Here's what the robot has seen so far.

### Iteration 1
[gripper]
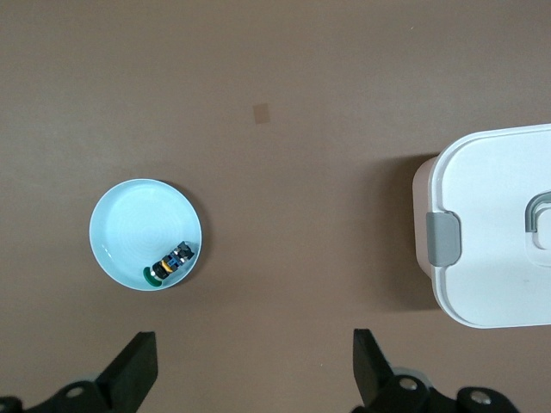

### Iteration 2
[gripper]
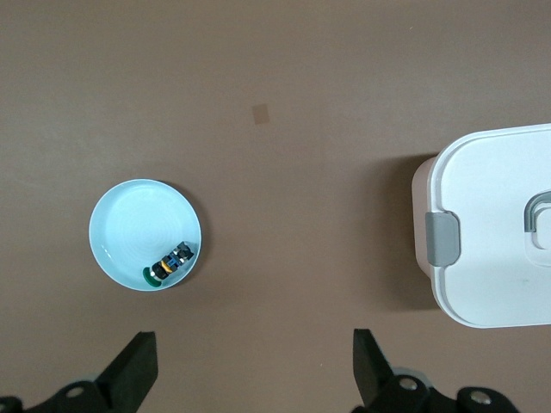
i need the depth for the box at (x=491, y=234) approximately 0.386 m
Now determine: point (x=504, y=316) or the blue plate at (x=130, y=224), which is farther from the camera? the blue plate at (x=130, y=224)
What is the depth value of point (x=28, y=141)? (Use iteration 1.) approximately 0.547 m
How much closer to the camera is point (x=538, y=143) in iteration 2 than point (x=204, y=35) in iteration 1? 0.148 m
